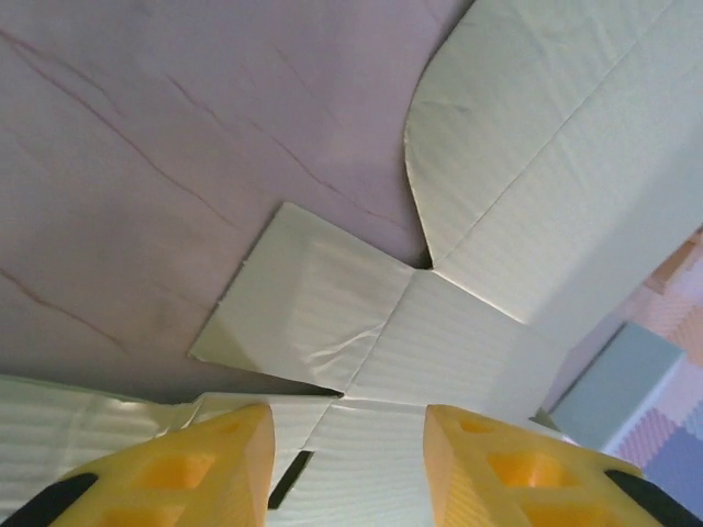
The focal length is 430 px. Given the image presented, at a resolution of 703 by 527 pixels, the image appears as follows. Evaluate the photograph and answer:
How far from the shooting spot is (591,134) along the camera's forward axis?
135 millimetres

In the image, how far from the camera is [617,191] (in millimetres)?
175

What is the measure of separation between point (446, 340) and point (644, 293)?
26.6 centimetres

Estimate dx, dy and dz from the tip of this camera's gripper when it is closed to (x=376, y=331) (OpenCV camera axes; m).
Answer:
(0.008, -0.017, 0.025)

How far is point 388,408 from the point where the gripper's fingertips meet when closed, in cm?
5.5

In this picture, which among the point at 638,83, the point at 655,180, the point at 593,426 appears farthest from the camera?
the point at 593,426

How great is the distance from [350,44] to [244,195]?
0.030 m

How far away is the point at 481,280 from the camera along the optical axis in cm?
14.0

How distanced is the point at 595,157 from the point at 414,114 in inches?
3.72

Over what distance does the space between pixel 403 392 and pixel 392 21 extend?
0.370 ft

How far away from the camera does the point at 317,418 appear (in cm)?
12.0

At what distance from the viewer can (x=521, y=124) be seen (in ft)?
0.358

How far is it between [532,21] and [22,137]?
0.315 ft

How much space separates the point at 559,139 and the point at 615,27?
1.19 inches

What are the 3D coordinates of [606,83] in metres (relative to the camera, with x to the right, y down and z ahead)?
(0.076, -0.053, 0.125)

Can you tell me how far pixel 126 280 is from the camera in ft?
0.215

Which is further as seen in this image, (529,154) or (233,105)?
(529,154)

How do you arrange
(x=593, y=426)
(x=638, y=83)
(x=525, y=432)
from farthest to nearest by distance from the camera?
1. (x=593, y=426)
2. (x=638, y=83)
3. (x=525, y=432)

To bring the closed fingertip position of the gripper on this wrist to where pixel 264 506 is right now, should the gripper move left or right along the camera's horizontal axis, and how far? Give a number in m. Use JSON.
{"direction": "left", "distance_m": 0.017}

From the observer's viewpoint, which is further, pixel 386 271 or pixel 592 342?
pixel 592 342

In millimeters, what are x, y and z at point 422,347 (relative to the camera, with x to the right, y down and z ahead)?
(25, 26, 138)

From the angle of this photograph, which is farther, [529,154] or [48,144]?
[529,154]

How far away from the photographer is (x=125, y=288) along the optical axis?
6.6 cm

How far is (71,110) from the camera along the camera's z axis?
1.98 inches

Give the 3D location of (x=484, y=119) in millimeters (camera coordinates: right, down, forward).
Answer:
(32, -34, 99)

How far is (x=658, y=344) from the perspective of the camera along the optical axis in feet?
1.064

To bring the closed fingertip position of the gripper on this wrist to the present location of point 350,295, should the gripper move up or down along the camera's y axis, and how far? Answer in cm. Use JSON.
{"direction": "up", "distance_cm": 2.8}
